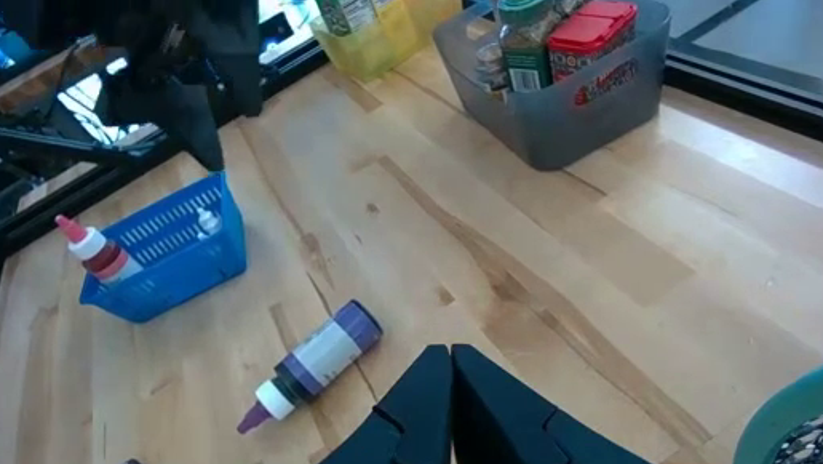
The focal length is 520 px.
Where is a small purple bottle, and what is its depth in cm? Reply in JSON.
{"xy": [345, 336], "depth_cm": 36.1}
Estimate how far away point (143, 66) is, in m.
0.328
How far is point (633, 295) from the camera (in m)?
0.336
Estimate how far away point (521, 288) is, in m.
0.372
